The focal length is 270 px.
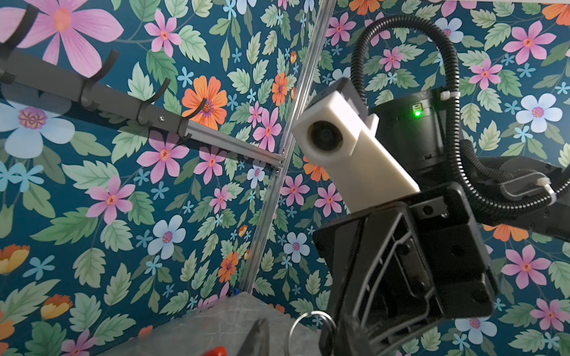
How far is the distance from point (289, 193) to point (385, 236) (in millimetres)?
738

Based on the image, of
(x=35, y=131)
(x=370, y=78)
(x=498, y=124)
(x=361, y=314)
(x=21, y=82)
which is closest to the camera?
(x=361, y=314)

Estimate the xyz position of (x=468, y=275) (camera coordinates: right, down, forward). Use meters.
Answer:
(0.103, 0.051, 0.143)

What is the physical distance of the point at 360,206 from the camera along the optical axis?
0.644 feet

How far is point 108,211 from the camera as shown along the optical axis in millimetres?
464

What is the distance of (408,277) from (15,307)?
501 millimetres

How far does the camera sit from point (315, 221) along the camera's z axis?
82.9 centimetres

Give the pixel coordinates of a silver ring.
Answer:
[310,346]

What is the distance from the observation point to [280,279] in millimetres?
861

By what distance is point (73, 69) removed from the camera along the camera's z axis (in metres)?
0.374

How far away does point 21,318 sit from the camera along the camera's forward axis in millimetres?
397

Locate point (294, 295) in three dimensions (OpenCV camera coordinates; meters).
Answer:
(0.033, 0.340, 0.835)

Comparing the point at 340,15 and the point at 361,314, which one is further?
the point at 340,15

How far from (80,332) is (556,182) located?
0.664 meters

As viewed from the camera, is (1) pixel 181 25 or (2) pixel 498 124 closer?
(1) pixel 181 25

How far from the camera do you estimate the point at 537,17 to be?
621 millimetres

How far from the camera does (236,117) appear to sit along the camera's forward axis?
658 mm

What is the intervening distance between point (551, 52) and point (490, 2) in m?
0.194
